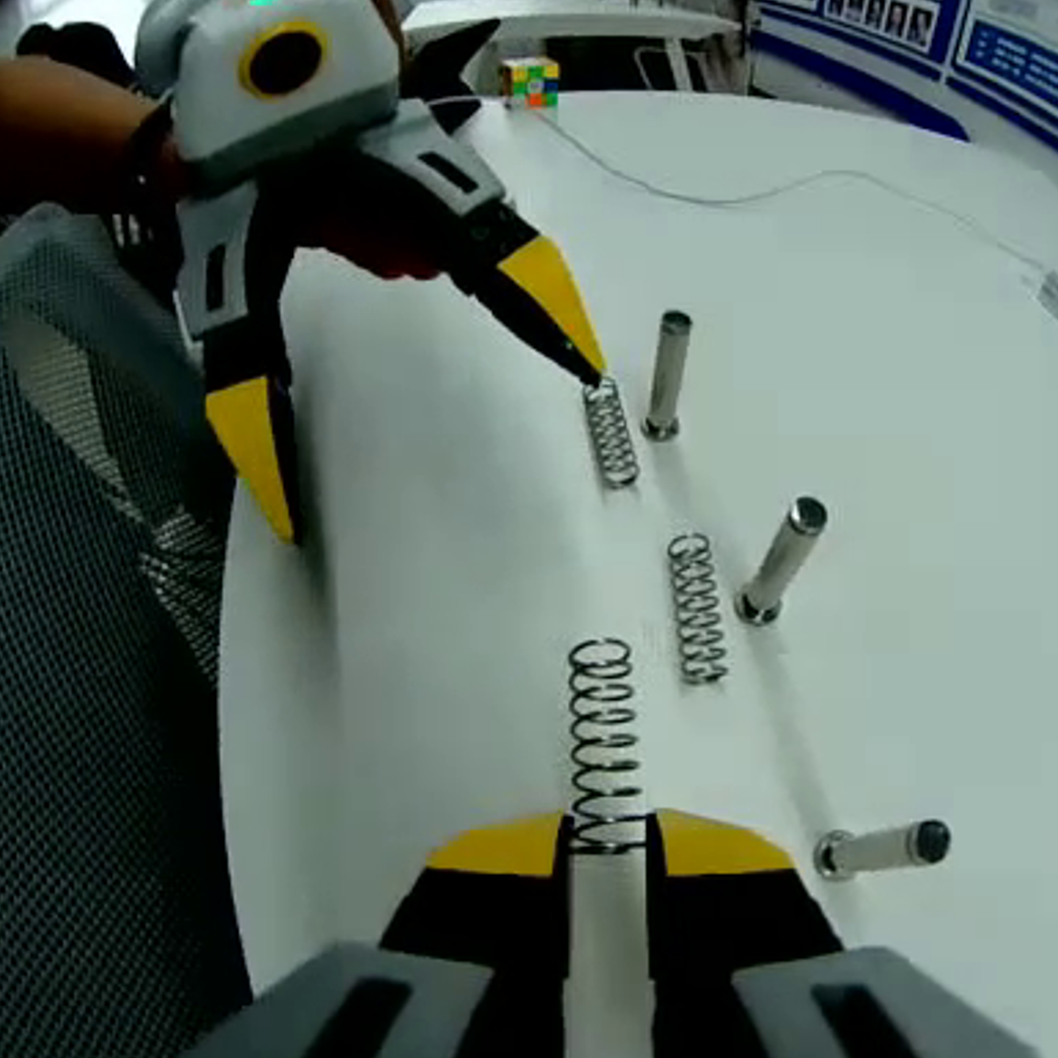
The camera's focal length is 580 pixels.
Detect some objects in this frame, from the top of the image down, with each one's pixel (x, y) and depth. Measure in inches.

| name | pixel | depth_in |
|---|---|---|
| rubik's cube | [531, 83] | 19.8 |
| metal pin | [660, 424] | 9.4 |
| metal pin | [806, 520] | 6.1 |
| metal pin | [839, 856] | 5.8 |

